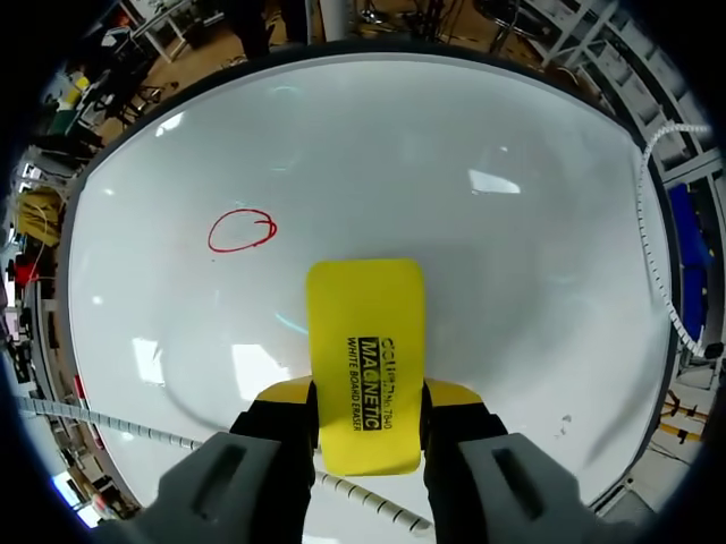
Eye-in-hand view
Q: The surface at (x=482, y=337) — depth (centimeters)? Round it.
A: Approx. 12 centimeters
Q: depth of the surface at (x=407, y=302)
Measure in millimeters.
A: Approx. 88 millimeters
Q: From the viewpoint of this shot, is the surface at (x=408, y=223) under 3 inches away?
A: No
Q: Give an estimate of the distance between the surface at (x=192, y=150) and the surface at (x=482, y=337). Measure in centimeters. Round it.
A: Approx. 25 centimeters
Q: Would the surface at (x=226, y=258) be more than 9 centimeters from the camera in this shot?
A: Yes
